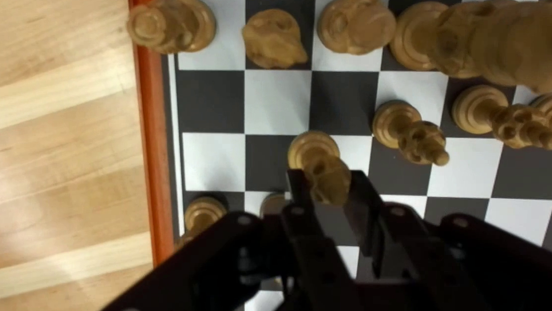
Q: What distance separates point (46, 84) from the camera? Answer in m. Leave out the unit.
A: 0.241
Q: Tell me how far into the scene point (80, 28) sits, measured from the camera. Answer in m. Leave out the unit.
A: 0.229
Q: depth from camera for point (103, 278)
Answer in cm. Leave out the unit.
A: 29.0
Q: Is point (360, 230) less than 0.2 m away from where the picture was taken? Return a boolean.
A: True
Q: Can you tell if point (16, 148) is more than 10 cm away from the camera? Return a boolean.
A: True
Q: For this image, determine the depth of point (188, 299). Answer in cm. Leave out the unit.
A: 8.6
